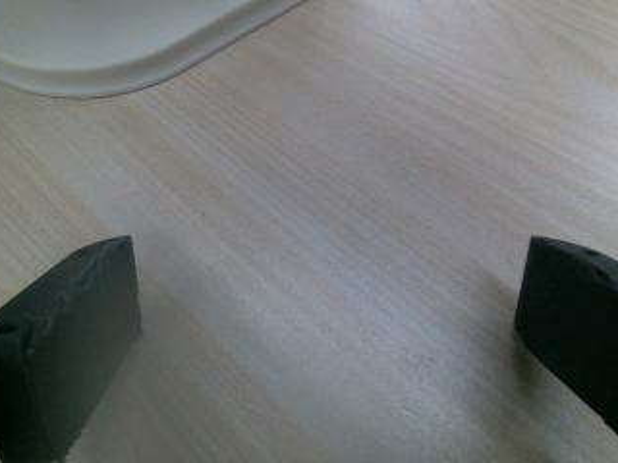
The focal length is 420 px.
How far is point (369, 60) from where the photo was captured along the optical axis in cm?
15.0

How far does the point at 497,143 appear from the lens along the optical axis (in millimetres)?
135

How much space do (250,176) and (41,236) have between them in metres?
0.058

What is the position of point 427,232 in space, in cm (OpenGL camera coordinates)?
(3.3, 0.0, -11.7)

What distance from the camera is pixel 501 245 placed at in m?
0.117

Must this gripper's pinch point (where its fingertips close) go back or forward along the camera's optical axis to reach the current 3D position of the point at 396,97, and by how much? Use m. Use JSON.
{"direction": "forward", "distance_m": 0.029}

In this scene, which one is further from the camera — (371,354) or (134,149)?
(134,149)

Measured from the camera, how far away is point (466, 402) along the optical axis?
0.096m

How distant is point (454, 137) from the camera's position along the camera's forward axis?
0.135m

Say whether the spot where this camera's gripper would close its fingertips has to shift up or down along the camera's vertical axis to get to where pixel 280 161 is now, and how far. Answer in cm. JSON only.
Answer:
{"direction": "up", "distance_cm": 3.0}

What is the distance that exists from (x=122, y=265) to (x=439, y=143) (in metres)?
0.100

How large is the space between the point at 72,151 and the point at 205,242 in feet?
0.171

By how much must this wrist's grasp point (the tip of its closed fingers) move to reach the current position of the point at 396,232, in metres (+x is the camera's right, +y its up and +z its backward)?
(0.021, 0.008, -0.004)

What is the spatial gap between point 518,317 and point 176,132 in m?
0.106

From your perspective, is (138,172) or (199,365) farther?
(138,172)

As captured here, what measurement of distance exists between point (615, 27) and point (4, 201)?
0.220 meters

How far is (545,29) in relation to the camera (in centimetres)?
16.4

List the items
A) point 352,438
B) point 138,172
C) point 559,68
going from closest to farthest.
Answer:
point 352,438, point 138,172, point 559,68

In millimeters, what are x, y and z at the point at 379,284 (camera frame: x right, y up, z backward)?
(18, -14, -108)

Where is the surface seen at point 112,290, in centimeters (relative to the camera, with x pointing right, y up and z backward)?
(-3.6, -1.1, -7.6)

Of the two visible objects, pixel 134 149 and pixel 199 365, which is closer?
pixel 199 365

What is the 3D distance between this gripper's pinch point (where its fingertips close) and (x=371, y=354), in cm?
2.7

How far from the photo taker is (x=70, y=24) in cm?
14.1

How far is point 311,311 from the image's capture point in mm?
103

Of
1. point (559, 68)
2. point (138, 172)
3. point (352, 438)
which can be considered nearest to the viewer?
point (352, 438)

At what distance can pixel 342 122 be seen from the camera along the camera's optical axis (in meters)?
0.135

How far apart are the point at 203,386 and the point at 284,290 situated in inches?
1.16
